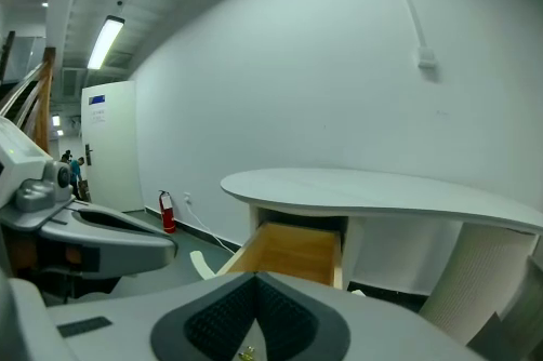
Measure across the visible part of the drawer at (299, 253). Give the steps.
Real size ≈ 22.0 cm
Endpoints: (241, 247), (341, 259)
Apparent size = √((341 - 241)² + (259 - 247)²) = 101 px
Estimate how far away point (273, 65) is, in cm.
81.5
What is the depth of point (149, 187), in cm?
203.5
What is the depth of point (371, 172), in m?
0.679
